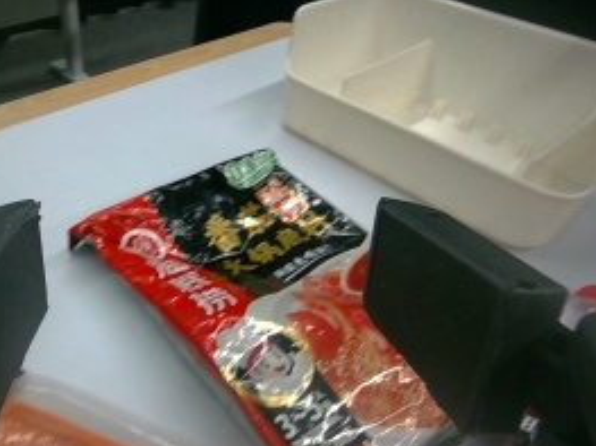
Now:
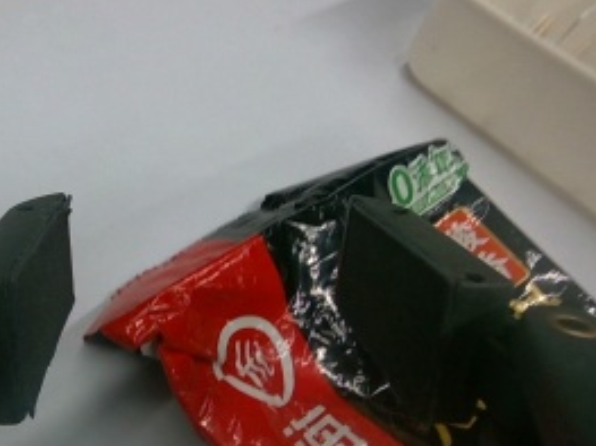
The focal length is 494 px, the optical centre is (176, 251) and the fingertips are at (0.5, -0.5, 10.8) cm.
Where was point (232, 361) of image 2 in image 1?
[131, 245]
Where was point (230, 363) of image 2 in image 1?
[129, 246]
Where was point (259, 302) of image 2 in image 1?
[146, 221]
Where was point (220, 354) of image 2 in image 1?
[124, 241]
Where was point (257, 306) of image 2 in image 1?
[145, 223]
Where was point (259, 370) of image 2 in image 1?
[146, 250]
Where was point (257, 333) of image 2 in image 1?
[146, 236]
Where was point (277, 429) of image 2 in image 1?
[158, 273]
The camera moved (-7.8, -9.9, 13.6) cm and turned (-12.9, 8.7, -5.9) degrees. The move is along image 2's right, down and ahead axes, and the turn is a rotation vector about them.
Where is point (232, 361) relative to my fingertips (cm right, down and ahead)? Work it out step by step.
Same point in image 1: (131, 245)
Lens distortion: small
With the camera's turn undone = (131, 245) rotated by (12.9, -8.7, 5.9) degrees = (58, 121)
Disparity in y = 121 − 361 = -240 px
Pixels from centre = 121 − 251 = -130 px
Depth = (focal length × move down − pixels from centre × move ahead) ÷ disparity = (494 × (-9.9) − (-130) × 13.6) ÷ (-240) = (-4890.6 − (-1768)) ÷ (-240) = -3122.6 ÷ (-240) = 13.0 cm
Right of the camera = (x − centre x) × depth ÷ focal length = (232 − 176) × 13.0 ÷ 494 = 1.5 cm
Down from the camera = (y − centre y) × depth ÷ focal length = (361 − 251) × 13.0 ÷ 494 = 2.9 cm
From the fingertips = (right, down, depth) − fingertips = (1.5, 2.9, 13.0) − (0.5, -0.5, 10.8) = (1.0, 3.4, 2.2) cm
Between the fingers? no
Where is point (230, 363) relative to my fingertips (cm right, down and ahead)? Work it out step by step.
Same point in image 1: (129, 246)
Lens distortion: small
With the camera's turn undone = (129, 246) rotated by (12.9, -8.7, 5.9) degrees = (56, 122)
Disparity in y = 122 − 363 = -241 px
Pixels from centre = 122 − 251 = -129 px
Depth = (focal length × move down − pixels from centre × move ahead) ÷ disparity = (494 × (-9.9) − (-129) × 13.6) ÷ (-241) = (-4890.6 − (-1754.4)) ÷ (-241) = -3136.2 ÷ (-241) = 13.0 cm
Right of the camera = (x − centre x) × depth ÷ focal length = (230 − 176) × 13.0 ÷ 494 = 1.4 cm
Down from the camera = (y − centre y) × depth ÷ focal length = (363 − 251) × 13.0 ÷ 494 = 2.9 cm
From the fingertips = (right, down, depth) − fingertips = (1.4, 2.9, 13.0) − (0.5, -0.5, 10.8) = (0.9, 3.4, 2.2) cm
Between the fingers? no
